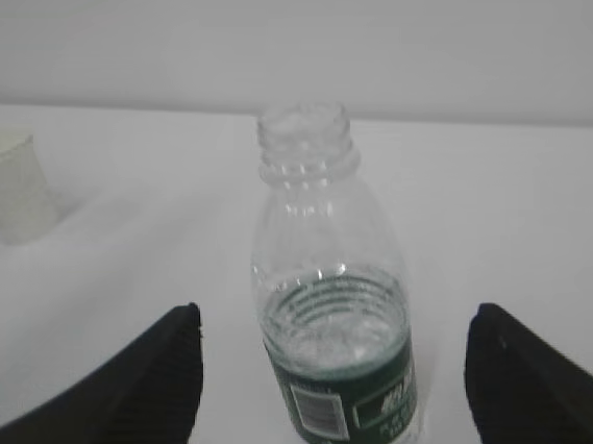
Input: How far are the tips of the gripper jaws from the white paper cup at x=28, y=213, in meters? Tell me briefly.
Output: About 0.391 meters from the white paper cup at x=28, y=213.
